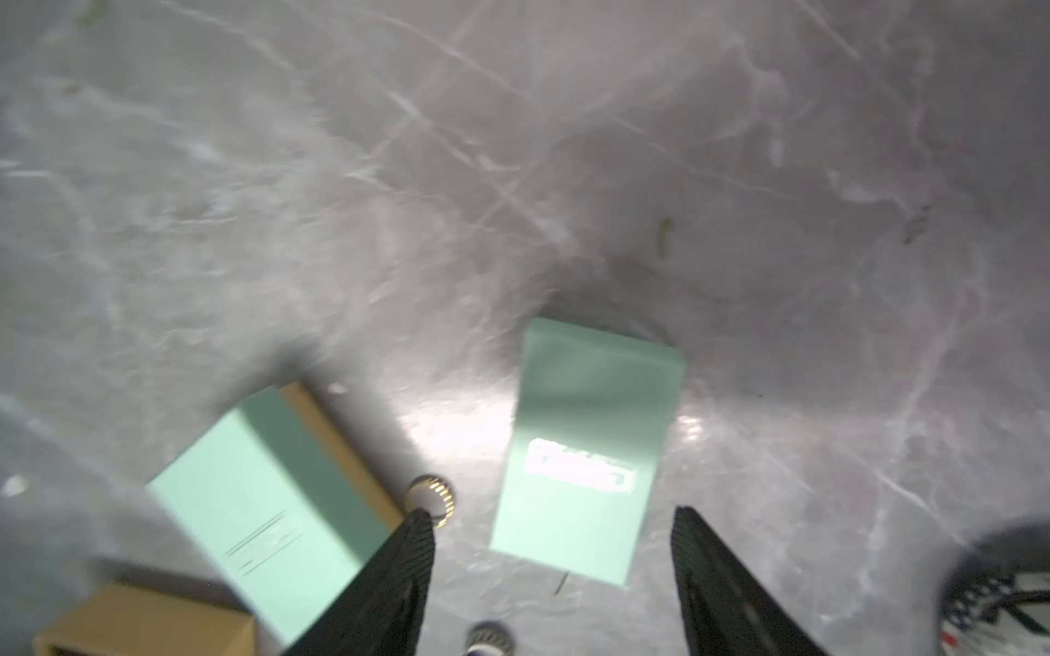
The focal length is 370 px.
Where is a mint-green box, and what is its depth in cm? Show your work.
Position in the image: (588, 452)
Edges: (512, 434), (656, 468)
Apparent size = √((656 - 512)² + (468 - 434)²) = 148 px
True size ≈ 4.9 cm
Depth = focal length × true size / apparent size = 370 × 4.9 / 148 = 12.3 cm
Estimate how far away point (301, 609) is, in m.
0.136
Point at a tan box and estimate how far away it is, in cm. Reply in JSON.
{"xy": [129, 620], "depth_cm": 16.6}
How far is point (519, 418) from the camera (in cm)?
12.5
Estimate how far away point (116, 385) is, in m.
0.159
